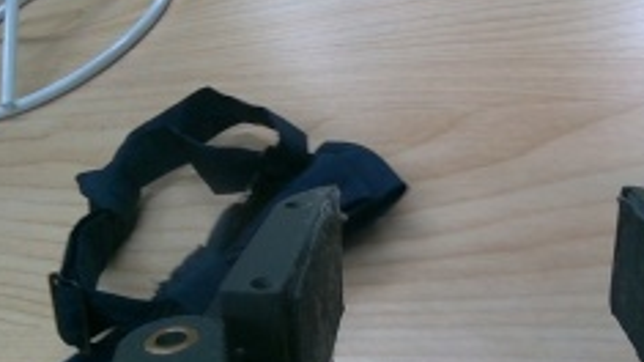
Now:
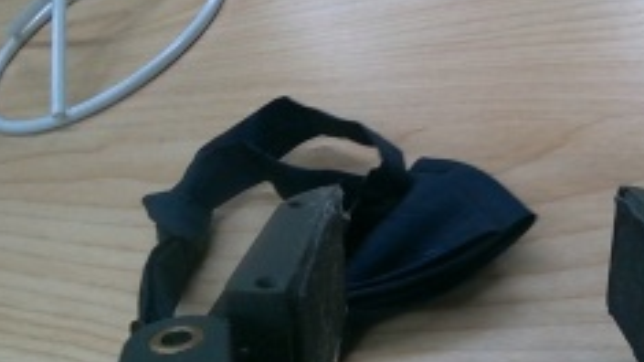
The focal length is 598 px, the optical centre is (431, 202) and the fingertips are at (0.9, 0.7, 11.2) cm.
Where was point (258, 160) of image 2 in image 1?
[183, 144]
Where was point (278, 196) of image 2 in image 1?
[199, 176]
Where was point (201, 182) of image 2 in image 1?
[130, 162]
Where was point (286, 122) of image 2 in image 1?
[211, 109]
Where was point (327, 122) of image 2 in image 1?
[242, 108]
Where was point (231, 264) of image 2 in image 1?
[155, 236]
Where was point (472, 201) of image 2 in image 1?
[358, 175]
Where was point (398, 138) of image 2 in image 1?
[312, 124]
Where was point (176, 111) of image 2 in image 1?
[118, 102]
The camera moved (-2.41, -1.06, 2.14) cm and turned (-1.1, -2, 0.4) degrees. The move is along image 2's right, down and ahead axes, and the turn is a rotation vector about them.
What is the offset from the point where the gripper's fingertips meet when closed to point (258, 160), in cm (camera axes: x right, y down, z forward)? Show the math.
Same point in image 1: (183, 144)
Lens distortion: small
Without the rotation = (183, 144) rotated by (1.1, 2, -0.4) degrees = (206, 135)
Parallax in x = 206 − 258 = -52 px
Pixels from centre = 206 − 431 = -225 px
Depth = (focal length × move right − pixels from centre × move ahead) / parallax = (598 × (-2.41) − (-225) × 2.14) / (-52) = (-1441.18 − (-481.5)) / (-52) = -959.68 / (-52) = 18.5 cm
Right of the camera = (x − centre x) × depth / focal length = (258 − 431) × 18.5 / 598 = -5.4 cm
Down from the camera = (y − centre y) × depth / focal length = (160 − 202) × 18.5 / 598 = -1.3 cm
Offset = (right, down, depth) − fingertips = (-5.4, -1.3, 18.5) − (0.9, 0.7, 11.2) = (-6.3, -2.0, 7.3) cm
If I closed now, would that point be between the fingertips? no
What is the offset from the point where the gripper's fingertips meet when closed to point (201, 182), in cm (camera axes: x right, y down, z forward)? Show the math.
Same point in image 1: (130, 162)
Lens distortion: small
Without the rotation = (130, 162) rotated by (1.1, 2, -0.4) degrees = (155, 153)
Parallax in x = 155 − 201 = -46 px
Pixels from centre = 155 − 431 = -276 px
Depth = (focal length × move right − pixels from centre × move ahead) / parallax = (598 × (-2.41) − (-276) × 2.14) / (-46) = (-1441.18 − (-590.64)) / (-46) = -850.54 / (-46) = 18.5 cm
Right of the camera = (x − centre x) × depth / focal length = (201 − 431) × 18.5 / 598 = -7.1 cm
Down from the camera = (y − centre y) × depth / focal length = (182 − 202) × 18.5 / 598 = -0.6 cm
Offset = (right, down, depth) − fingertips = (-7.1, -0.6, 18.5) − (0.9, 0.7, 11.2) = (-8.0, -1.3, 7.3) cm
If I closed now, would that point be between the fingertips? no
